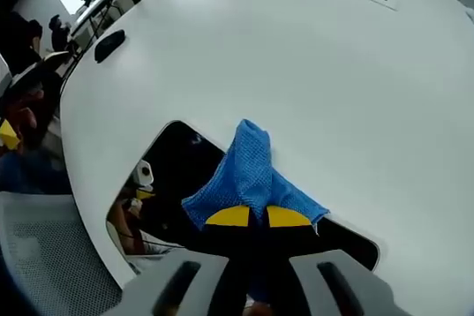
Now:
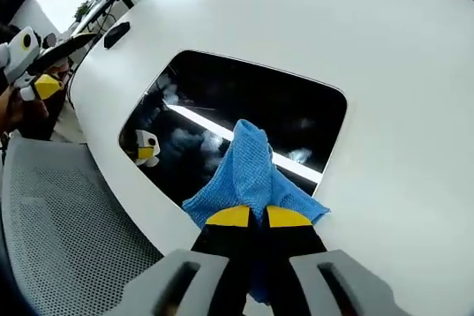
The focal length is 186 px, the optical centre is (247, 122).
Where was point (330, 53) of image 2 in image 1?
[377, 174]
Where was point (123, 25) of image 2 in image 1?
[117, 34]
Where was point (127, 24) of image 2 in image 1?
[122, 33]
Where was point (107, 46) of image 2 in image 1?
[98, 59]
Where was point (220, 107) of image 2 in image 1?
hidden
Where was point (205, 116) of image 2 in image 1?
hidden
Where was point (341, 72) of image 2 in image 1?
[381, 210]
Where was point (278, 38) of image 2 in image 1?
[314, 133]
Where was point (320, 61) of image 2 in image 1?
[363, 189]
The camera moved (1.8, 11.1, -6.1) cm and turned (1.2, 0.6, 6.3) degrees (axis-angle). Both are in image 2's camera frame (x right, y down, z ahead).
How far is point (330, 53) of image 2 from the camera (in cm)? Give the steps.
Same point in image 1: (377, 174)
Lens distortion: too large to triangulate
Estimated depth ≈ 18.2 cm
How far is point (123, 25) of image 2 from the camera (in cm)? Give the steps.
Same point in image 1: (117, 34)
Lens distortion: too large to triangulate
Estimated depth ≈ 39.3 cm
